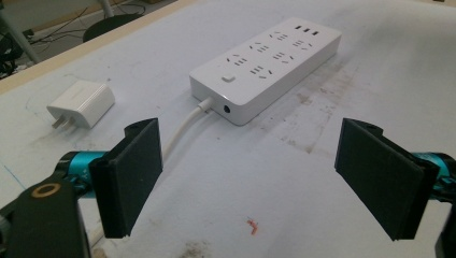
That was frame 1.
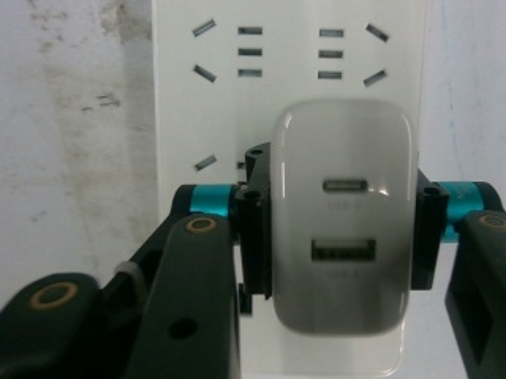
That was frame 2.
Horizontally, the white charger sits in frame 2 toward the right.
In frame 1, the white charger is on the left.
